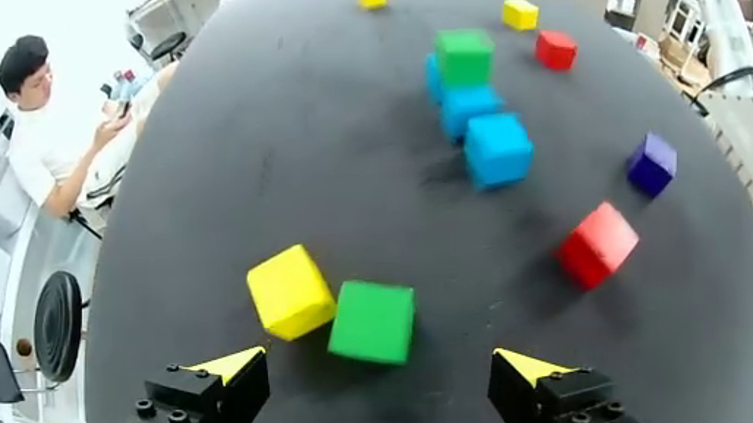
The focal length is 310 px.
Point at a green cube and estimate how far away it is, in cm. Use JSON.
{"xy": [372, 321], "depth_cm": 12.3}
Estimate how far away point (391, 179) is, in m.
0.190
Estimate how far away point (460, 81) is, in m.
0.176
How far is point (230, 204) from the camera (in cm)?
19.8
